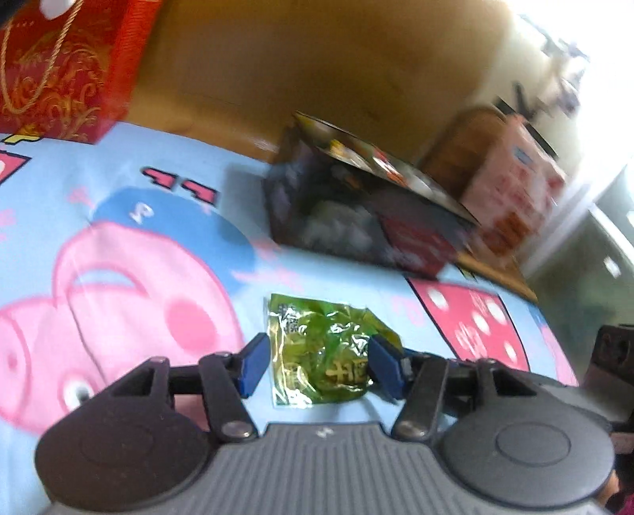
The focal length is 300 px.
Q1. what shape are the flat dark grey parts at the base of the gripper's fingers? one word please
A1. round

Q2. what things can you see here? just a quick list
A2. gripper, green packet, dark box, red bag, cartoon tablecloth

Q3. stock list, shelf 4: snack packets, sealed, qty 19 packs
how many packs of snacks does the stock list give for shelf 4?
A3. it lists 19 packs.

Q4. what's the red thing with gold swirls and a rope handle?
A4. it's a gift bag.

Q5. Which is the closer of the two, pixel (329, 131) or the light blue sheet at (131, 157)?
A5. the light blue sheet at (131, 157)

